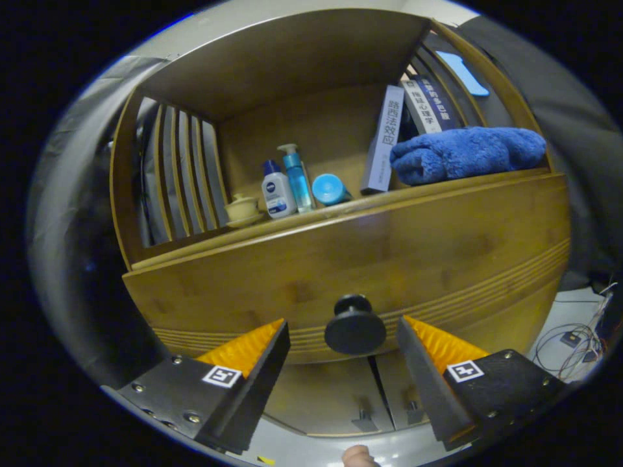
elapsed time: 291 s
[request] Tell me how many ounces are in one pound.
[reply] 16 ounces
[request] If I'm looking through this camera, how far away is the slatted side panel at (182,175)? Use a full sentence.
[reply] The photo places the slatted side panel at (182,175) at a depth of 36.9 centimetres.
[request] Estimate the distance that separates the folded blue towel at (464,154) and the blue cap-like cylinder at (329,189). Use a full sentence.
[reply] The direct distance between the folded blue towel at (464,154) and the blue cap-like cylinder at (329,189) works out to 13.9 centimetres.
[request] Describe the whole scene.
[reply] A wide-angle camera looks at a wooden cabinet with an open shelf, slatted sides and a drawer front with a dark knob. On the shelf are some bottles, a small cream-colored container, a few upright books or boxes and a fluffy blue cloth. Two black and orange gripper fingers reach in from the bottom of the view.
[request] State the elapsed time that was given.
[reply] 291 seconds
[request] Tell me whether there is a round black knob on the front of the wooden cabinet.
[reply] Yes, there is a round black knob on the front of the cabinet.
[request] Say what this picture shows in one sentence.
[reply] The picture shows a gripper in front of a wooden cabinet whose open shelf holds bottles, books or boxes and a blue cloth.
